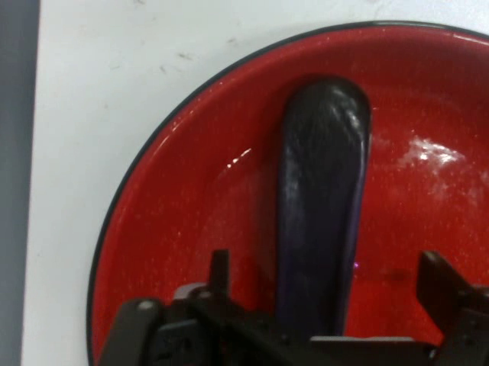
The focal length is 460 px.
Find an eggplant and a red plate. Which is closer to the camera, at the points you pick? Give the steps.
Eggplant: at (321, 198), depth ≈ 19.1 cm
Red plate: at (175, 229), depth ≈ 22.9 cm
Comparison: 19.1 < 22.9
Answer: eggplant
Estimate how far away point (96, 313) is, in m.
0.205
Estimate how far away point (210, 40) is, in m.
0.247
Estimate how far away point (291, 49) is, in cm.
19.8
